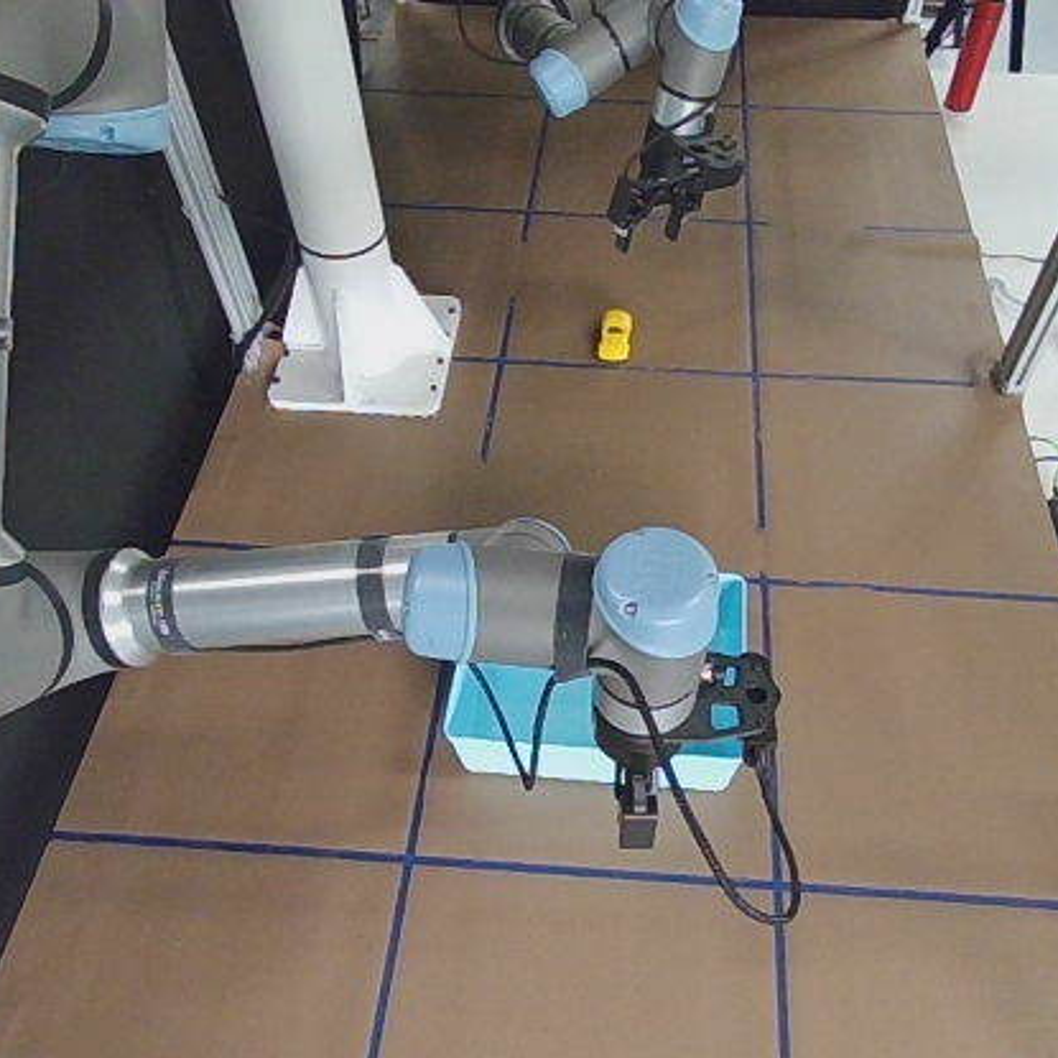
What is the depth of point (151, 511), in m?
1.422
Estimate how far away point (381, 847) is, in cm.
103.1
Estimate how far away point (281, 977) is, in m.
0.952
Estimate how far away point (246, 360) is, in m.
1.470
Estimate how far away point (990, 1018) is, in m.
0.931
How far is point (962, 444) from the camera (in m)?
1.384
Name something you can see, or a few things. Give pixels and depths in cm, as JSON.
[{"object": "red fire extinguisher", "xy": [980, 36], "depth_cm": 199.1}]
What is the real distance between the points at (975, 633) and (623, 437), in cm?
55.7
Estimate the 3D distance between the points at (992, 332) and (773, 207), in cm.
47.1
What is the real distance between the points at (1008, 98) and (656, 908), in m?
2.081
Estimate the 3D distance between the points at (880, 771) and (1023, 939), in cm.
22.1
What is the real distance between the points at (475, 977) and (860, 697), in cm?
55.0
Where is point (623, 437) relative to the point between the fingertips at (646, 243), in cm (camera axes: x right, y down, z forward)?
-3.0, 26.2, 6.3
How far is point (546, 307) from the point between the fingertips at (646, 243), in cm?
28.0
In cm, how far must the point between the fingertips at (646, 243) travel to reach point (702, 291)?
28.3
